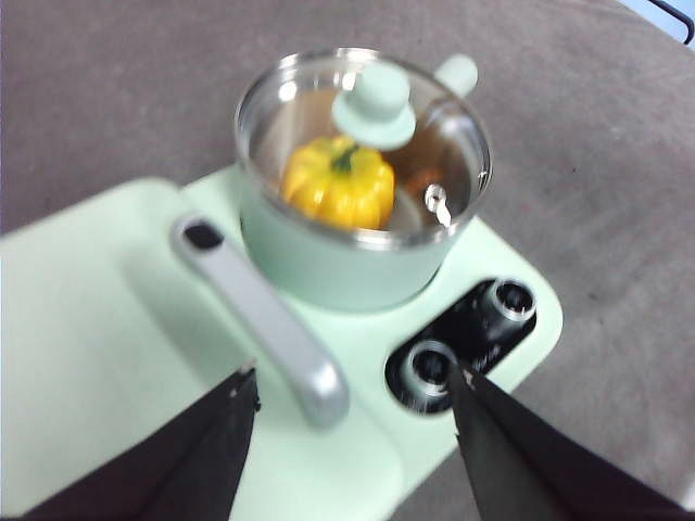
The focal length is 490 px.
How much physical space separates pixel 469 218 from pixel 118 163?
1.037 ft

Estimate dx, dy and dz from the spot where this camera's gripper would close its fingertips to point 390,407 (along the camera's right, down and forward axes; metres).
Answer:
(0.020, 0.060, 0.179)

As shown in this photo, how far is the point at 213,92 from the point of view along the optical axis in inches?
19.68

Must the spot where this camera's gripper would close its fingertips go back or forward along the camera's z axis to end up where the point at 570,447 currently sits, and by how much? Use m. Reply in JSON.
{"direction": "back", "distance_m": 0.042}

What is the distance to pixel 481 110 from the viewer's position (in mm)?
563

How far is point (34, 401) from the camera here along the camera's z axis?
9.64 inches

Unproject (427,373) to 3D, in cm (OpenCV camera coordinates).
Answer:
(4.4, 7.0, 30.4)

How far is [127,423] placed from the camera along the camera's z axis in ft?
0.811

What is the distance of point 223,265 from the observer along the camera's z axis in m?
0.256

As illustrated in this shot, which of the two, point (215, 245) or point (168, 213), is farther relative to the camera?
point (168, 213)

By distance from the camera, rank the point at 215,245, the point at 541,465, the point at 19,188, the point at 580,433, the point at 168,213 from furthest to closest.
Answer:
the point at 19,188, the point at 580,433, the point at 168,213, the point at 215,245, the point at 541,465

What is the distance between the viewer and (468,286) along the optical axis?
1.192ft

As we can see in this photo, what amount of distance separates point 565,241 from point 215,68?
39.7cm

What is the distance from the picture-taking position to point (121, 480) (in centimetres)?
7.6

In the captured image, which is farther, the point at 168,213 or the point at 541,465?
the point at 168,213

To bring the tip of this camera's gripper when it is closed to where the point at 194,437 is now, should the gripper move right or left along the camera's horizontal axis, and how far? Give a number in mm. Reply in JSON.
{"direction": "left", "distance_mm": 29}

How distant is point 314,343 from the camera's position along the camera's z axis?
24.3 cm

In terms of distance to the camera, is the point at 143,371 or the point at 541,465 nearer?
the point at 541,465

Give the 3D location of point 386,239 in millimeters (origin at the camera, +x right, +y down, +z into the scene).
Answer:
(16, -11, 259)

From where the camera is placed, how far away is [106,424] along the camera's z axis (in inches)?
9.65

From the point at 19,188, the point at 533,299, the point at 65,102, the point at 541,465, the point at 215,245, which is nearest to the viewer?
the point at 541,465

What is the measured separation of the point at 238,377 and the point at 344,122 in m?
0.209

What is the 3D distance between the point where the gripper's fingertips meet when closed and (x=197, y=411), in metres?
0.042

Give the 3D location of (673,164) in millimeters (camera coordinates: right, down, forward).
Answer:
(368, -112, 574)

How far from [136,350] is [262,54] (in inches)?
15.38

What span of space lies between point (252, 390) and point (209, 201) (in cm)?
26.3

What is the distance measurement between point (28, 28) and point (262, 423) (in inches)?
19.62
